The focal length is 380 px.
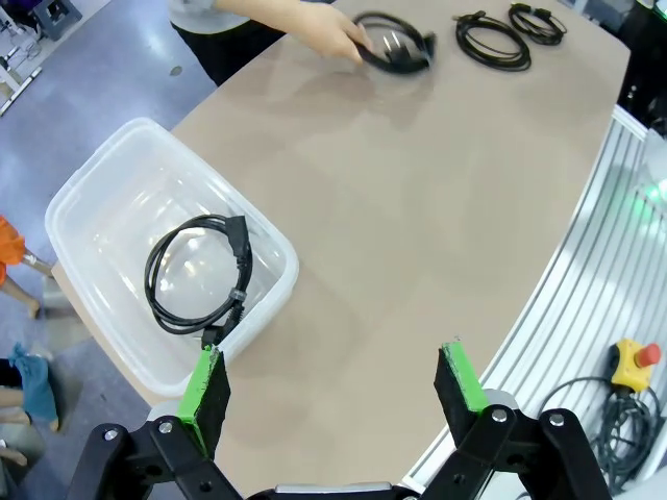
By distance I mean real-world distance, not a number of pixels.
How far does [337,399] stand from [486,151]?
1.363 feet

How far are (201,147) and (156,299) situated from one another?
25.0cm

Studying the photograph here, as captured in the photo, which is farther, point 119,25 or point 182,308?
point 119,25

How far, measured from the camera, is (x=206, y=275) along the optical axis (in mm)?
484

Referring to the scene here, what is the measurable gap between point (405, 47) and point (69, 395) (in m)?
1.74

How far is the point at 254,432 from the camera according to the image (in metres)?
0.42

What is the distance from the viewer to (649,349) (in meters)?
0.45

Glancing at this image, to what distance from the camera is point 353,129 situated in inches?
21.79

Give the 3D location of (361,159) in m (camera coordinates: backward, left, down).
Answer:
(-0.534, -0.043, -0.140)

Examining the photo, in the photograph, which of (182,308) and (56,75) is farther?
(56,75)

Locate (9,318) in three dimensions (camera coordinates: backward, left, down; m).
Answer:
(-1.410, 1.645, 0.314)

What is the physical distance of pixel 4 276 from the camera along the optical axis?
3.723 ft

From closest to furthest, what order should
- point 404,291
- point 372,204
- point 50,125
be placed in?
point 404,291 < point 372,204 < point 50,125

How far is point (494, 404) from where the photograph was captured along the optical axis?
99 mm

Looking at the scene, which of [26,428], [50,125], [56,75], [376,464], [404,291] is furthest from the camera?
[56,75]

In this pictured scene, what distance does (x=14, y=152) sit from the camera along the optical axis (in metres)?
1.80

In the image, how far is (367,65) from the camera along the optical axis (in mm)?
601

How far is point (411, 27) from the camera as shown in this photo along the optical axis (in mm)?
608

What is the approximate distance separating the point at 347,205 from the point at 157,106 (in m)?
1.74

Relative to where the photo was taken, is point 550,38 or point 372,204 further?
point 550,38

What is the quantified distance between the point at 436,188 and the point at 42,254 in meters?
1.92

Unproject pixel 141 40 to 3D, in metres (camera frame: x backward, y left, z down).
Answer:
(-2.004, 1.269, -1.447)

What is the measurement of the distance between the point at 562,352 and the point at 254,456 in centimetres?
52.8
